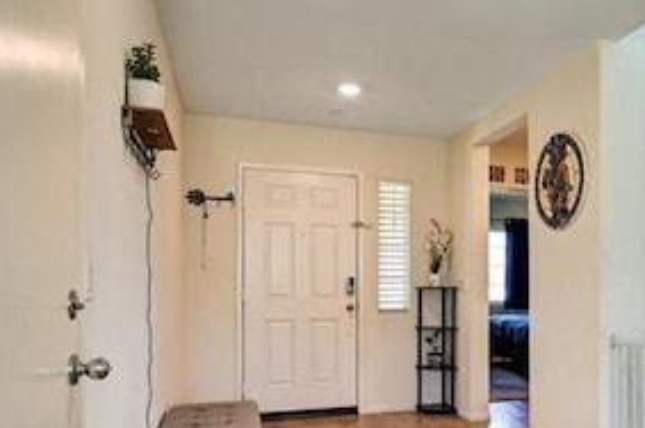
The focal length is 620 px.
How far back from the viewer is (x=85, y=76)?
1.65 m

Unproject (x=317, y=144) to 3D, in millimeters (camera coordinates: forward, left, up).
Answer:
(5258, -21, 552)

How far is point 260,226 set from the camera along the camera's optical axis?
5.13 meters

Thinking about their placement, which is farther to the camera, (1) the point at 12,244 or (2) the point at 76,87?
(2) the point at 76,87

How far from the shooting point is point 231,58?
377 cm

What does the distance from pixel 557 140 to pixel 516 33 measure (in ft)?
2.42

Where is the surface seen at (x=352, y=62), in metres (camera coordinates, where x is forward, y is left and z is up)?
(3.67, -0.21, 0.86)

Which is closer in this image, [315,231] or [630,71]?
[630,71]

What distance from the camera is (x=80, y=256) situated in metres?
1.52

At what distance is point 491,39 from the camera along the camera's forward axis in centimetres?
318

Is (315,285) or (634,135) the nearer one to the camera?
(634,135)

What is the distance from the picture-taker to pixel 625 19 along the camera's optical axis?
278 centimetres

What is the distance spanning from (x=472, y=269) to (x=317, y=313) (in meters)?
1.32

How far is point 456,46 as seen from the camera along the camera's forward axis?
3304 mm

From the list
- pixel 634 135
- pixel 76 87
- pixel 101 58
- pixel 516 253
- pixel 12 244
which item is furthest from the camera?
pixel 516 253

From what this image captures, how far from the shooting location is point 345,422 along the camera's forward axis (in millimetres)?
4793

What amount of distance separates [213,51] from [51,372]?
2.72m

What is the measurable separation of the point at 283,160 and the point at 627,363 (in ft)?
10.4

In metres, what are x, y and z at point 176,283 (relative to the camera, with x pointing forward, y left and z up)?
(4.33, 0.89, -0.47)

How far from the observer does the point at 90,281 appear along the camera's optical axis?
1.66m

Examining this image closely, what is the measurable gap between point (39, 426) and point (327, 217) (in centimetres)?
413

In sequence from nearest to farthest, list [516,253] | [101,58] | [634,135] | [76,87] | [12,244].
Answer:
[12,244], [76,87], [101,58], [634,135], [516,253]

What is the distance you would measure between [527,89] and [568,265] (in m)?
1.24
